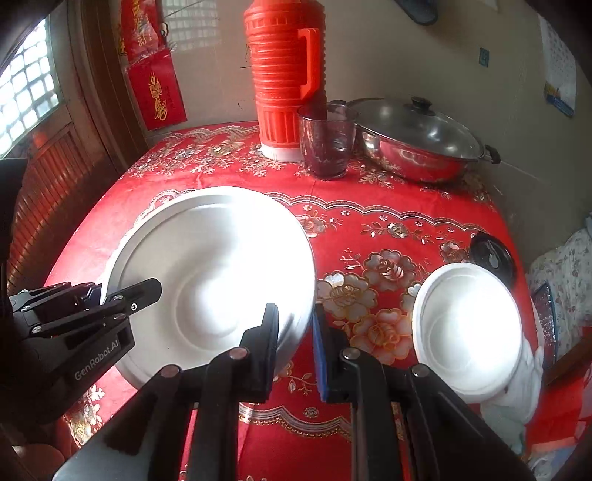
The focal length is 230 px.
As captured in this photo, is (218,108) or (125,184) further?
(218,108)

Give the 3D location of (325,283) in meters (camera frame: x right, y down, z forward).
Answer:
(0.033, 0.034, 0.231)

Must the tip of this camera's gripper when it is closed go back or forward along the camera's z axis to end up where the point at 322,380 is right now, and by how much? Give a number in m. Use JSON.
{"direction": "back", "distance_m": 0.057}

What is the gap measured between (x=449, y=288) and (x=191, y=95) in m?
0.719

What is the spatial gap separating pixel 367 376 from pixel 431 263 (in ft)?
0.723

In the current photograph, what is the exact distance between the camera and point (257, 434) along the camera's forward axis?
145 millimetres

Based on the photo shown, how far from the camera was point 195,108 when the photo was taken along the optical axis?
0.523m

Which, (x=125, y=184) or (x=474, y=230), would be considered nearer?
(x=474, y=230)

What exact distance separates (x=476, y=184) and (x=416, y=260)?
26.8 cm

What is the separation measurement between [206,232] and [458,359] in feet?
0.864

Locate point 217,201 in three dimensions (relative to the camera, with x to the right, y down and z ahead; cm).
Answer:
(-5.9, -3.8, 16.8)

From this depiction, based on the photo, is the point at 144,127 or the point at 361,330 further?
the point at 144,127

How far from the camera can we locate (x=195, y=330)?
6.31 inches

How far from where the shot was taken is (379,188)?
320 mm

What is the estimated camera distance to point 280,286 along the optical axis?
152 mm

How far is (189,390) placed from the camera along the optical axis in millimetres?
64

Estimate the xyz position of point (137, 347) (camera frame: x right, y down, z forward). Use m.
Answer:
(-0.106, 0.066, 0.119)

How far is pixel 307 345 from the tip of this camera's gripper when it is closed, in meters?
0.082

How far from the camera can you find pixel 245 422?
0.152 m

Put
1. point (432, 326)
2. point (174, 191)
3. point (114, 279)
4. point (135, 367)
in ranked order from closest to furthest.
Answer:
point (135, 367) < point (114, 279) < point (432, 326) < point (174, 191)

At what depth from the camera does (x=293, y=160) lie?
37.2cm

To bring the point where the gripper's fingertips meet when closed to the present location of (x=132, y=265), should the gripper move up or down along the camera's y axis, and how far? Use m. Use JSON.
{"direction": "up", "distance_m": 0.025}

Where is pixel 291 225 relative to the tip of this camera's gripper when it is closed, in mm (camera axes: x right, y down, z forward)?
(-3, -52, 15)

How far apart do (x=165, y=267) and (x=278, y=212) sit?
0.106 m

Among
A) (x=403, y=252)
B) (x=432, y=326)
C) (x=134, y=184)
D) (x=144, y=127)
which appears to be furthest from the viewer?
(x=144, y=127)

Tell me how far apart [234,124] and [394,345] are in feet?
1.976

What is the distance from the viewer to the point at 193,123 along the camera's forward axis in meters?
0.562
